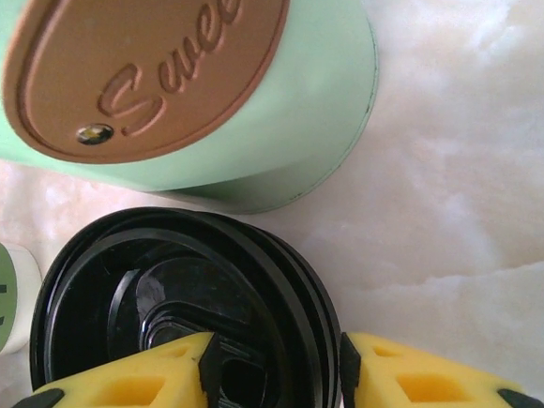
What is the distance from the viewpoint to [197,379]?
7.2 cm

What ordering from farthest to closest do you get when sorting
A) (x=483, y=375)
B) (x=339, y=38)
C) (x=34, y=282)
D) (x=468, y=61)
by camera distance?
1. (x=34, y=282)
2. (x=468, y=61)
3. (x=339, y=38)
4. (x=483, y=375)

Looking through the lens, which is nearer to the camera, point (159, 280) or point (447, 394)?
point (447, 394)

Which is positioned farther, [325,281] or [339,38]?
[325,281]

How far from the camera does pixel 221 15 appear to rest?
0.194 ft

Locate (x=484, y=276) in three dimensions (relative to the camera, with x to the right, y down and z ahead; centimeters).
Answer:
(6.4, 2.2, 10.9)

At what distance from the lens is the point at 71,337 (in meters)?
0.113

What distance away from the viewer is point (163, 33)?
5.5 cm

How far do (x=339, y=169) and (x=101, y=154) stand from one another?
0.278ft

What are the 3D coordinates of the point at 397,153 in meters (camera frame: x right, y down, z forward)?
(0.043, -0.017, 0.126)

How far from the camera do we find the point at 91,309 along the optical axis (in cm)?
11.7

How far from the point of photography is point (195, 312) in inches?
4.48

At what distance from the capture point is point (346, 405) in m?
0.089

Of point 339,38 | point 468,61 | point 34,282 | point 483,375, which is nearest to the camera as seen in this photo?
point 483,375

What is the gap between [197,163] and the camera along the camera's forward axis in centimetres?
8.7

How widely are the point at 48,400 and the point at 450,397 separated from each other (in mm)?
71

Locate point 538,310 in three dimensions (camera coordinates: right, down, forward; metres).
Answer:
(0.076, 0.030, 0.102)

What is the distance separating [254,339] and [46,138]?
0.235ft

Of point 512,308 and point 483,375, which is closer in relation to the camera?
point 483,375

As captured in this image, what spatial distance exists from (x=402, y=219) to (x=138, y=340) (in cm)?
9.9

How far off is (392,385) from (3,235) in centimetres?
23.6

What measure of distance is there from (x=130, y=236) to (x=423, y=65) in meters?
0.109

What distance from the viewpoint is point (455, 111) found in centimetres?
11.9
